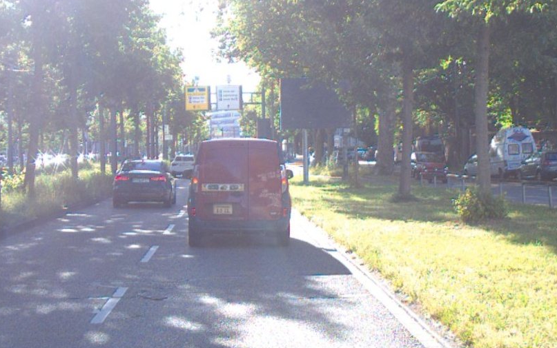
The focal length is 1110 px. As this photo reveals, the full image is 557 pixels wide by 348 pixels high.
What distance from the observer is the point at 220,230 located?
18.0 m

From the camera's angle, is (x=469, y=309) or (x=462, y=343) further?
(x=469, y=309)

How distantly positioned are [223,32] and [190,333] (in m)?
60.1

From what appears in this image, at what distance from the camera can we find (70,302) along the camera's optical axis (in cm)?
1183

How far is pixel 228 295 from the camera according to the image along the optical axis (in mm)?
12343

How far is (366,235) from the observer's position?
63.1ft

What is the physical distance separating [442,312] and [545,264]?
3.64 meters

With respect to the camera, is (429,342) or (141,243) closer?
(429,342)

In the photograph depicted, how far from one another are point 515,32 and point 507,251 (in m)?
8.40

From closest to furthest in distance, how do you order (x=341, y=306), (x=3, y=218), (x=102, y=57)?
(x=341, y=306) → (x=3, y=218) → (x=102, y=57)

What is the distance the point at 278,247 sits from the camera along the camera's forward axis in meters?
18.9

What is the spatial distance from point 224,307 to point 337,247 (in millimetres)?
7684

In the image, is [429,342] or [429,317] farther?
[429,317]

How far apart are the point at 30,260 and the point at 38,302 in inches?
197

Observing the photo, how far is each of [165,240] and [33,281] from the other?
6.67m

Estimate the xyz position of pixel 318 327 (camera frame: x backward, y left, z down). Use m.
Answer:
(-10.14, -0.36, 1.33)

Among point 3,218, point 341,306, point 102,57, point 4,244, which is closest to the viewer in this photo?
point 341,306

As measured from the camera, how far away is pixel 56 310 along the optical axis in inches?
438

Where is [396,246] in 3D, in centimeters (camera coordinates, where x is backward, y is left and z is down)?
(-1650, -174, 102)

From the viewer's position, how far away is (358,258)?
54.2 ft

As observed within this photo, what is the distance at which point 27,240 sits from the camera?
66.8 feet

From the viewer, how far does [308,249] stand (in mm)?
18243

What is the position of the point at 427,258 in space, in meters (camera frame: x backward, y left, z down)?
(-14.81, -1.97, 1.06)
